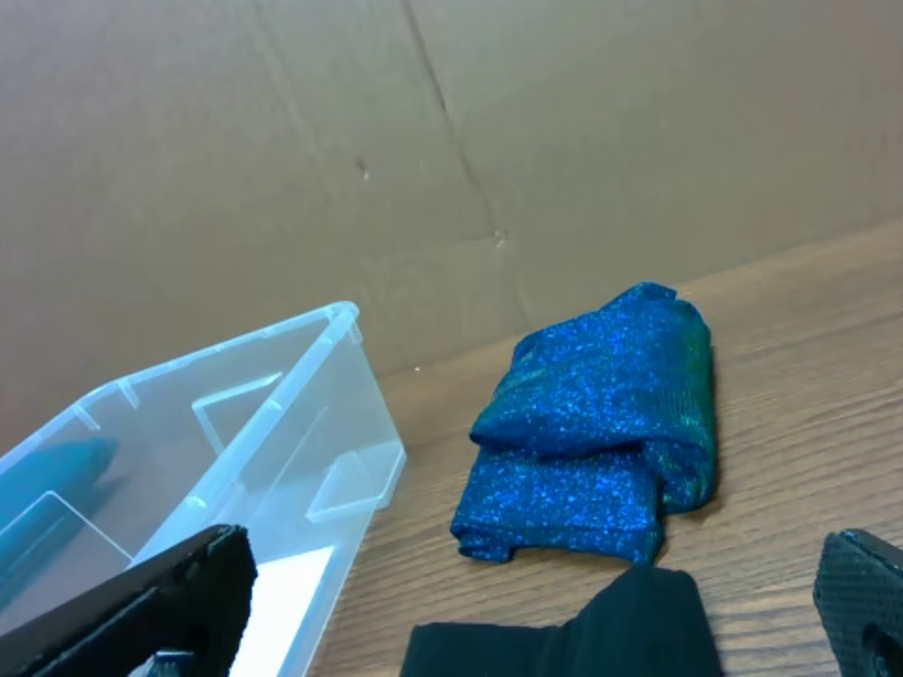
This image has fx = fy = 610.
Operator: Does a forward move of 5.2 cm take the gripper's fingertips past the black garment at pixel (638, 632)?
Robot: No.
Operator: Considering only down and up in the image, which one brings the gripper closer to the black garment at pixel (638, 632)?
Robot: down
Operator: State whether the fingertips appear to the right or left of the black garment at pixel (638, 632) in the image.
Robot: left
